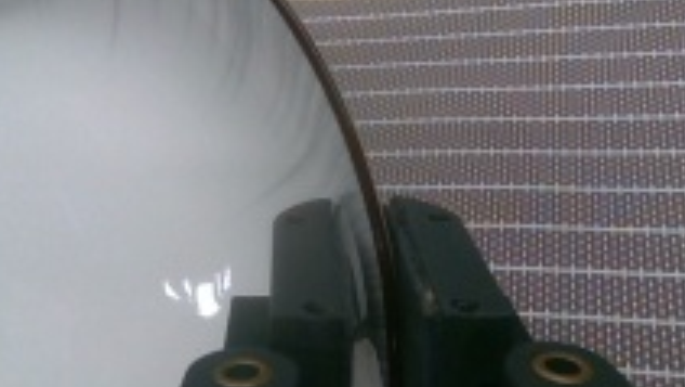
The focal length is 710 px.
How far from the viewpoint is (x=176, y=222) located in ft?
0.51

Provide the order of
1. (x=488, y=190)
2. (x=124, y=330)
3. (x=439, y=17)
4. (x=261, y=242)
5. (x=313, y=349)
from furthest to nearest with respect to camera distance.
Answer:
(x=439, y=17)
(x=488, y=190)
(x=124, y=330)
(x=261, y=242)
(x=313, y=349)

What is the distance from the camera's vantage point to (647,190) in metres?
0.19

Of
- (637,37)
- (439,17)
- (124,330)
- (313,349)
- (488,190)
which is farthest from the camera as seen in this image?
(439,17)

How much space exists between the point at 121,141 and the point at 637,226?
0.13 m

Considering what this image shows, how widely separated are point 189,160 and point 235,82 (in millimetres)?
24

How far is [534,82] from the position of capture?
224 millimetres

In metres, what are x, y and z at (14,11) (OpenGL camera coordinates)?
(-0.075, 0.042, -0.157)

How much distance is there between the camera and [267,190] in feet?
0.45

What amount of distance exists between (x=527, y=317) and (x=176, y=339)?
0.09 meters

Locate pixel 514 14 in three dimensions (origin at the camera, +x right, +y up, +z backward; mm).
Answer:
(58, 60, -244)

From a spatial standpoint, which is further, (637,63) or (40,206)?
(637,63)

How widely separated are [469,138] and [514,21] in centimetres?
5.3

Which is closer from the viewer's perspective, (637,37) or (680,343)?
(680,343)

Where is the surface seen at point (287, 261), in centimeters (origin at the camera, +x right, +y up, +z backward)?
(-0.7, -0.8, -8.6)

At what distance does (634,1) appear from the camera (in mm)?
236

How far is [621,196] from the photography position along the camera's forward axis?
7.60 inches

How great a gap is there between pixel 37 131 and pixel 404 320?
117 millimetres

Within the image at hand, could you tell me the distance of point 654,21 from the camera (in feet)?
0.75

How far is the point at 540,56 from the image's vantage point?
23.0 centimetres

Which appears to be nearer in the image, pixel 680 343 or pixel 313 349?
pixel 313 349

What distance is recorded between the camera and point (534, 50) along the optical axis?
0.23m

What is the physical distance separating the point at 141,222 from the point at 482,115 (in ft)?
0.37
